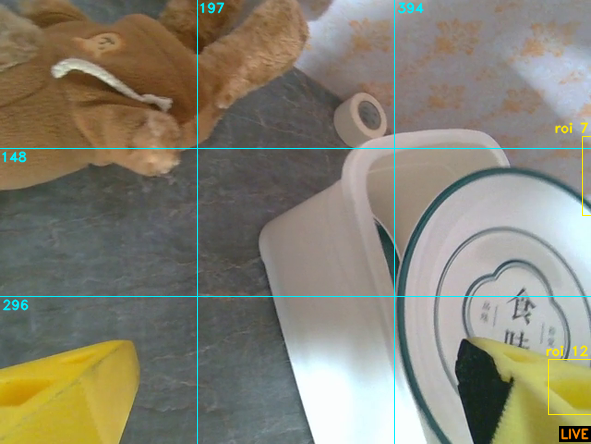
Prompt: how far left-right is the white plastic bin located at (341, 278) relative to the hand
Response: 3.5 cm to the right

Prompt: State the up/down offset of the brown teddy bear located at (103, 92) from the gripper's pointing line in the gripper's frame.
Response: 4.5 cm up

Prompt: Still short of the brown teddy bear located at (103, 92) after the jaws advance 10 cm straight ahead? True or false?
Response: true

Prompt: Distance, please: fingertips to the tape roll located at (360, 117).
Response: 43.5 cm

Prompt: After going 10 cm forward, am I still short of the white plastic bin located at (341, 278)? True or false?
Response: true

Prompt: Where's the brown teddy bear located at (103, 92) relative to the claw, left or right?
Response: left

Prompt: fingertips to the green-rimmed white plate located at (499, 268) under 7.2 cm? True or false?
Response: false

